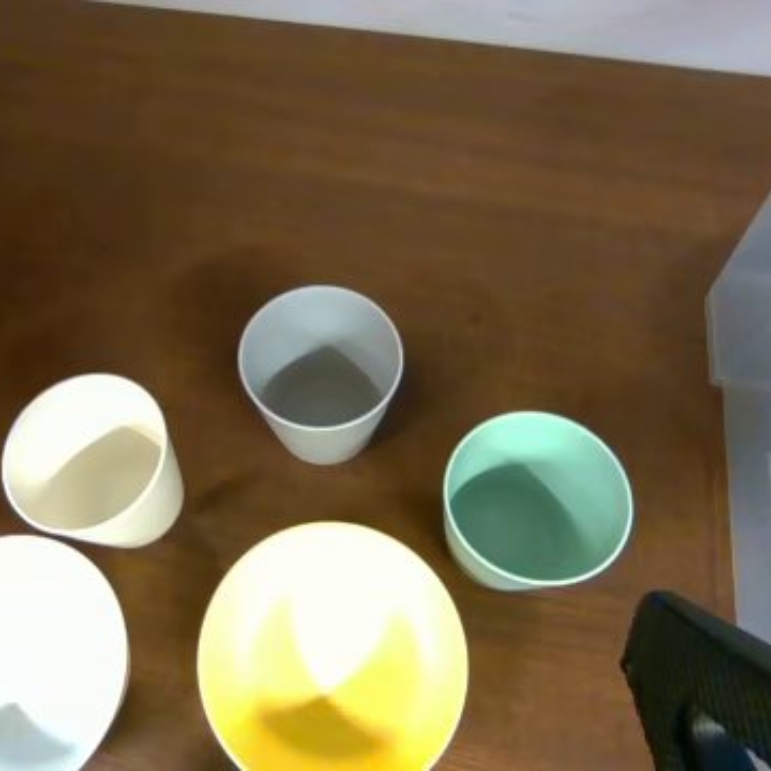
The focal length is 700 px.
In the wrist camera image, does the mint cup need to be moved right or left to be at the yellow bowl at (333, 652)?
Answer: Left
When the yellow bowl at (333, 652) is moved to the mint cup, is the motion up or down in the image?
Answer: Up
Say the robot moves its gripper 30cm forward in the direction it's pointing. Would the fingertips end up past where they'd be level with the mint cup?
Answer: Yep
